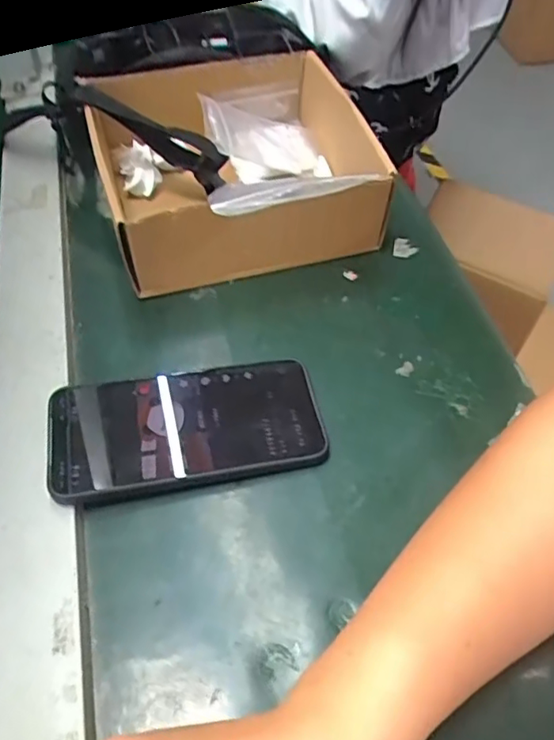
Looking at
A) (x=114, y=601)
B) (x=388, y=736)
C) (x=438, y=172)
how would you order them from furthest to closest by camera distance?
(x=438, y=172)
(x=114, y=601)
(x=388, y=736)

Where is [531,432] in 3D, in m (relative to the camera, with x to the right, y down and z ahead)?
(0.130, 0.032, 0.296)

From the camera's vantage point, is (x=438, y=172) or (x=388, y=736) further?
(x=438, y=172)

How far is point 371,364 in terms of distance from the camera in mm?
403

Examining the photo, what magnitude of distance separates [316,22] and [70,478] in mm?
506

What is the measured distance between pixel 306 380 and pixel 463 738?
21.0 centimetres

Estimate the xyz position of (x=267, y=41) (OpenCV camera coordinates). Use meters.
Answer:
(-0.009, -0.311, 0.551)

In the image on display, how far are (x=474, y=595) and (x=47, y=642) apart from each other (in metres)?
0.20

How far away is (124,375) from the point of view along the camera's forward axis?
1.282 ft

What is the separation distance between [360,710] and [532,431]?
157 millimetres

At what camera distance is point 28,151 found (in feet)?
1.71

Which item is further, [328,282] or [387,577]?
[328,282]

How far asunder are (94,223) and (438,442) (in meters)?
0.32

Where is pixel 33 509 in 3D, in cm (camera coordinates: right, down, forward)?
(-13.8, 7.9, 33.0)

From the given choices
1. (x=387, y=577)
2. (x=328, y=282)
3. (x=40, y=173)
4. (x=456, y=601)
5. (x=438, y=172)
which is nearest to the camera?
(x=456, y=601)

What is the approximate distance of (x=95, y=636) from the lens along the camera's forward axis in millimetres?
294

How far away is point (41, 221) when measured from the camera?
464 mm

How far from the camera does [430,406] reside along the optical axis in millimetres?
383

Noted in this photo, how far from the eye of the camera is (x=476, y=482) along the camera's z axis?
299mm

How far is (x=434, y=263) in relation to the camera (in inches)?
18.30

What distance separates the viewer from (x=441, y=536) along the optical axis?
0.28 metres

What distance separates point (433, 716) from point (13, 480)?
9.94 inches

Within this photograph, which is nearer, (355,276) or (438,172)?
(355,276)
